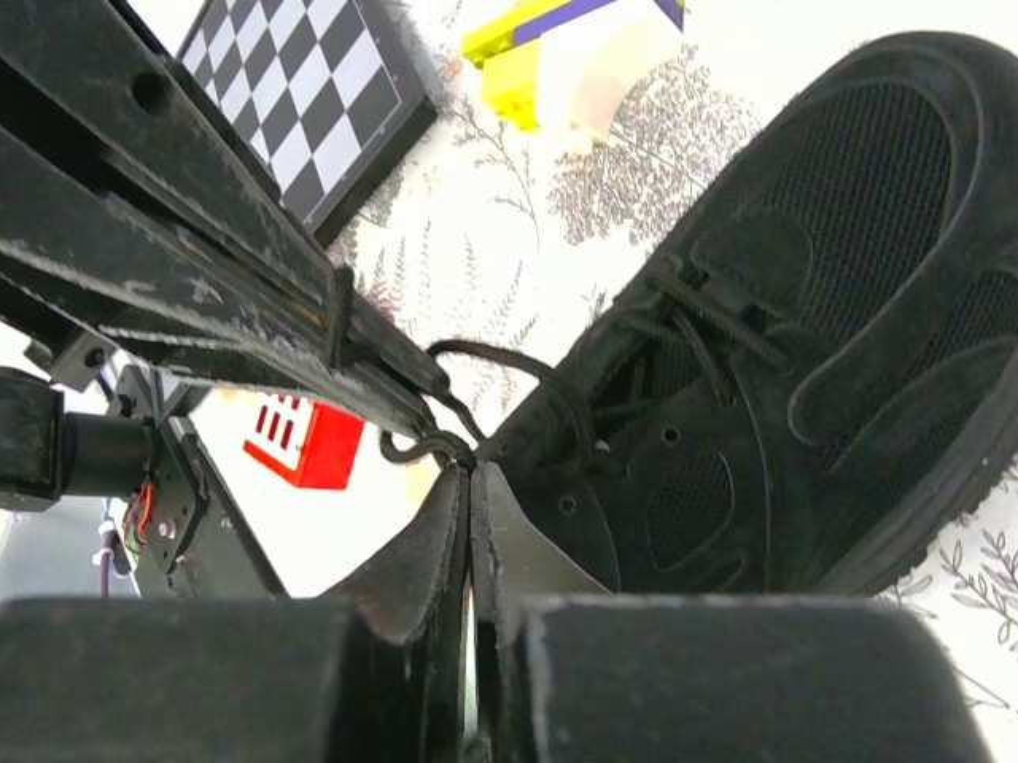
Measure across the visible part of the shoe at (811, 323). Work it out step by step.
Actual size: about 10.8 cm
Edges: (686, 213), (994, 484)
Size in pixels = sqrt((994 - 686)^2 + (484 - 213)^2) = 410 px
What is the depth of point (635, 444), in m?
0.169
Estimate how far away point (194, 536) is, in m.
0.481
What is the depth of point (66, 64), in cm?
11.7
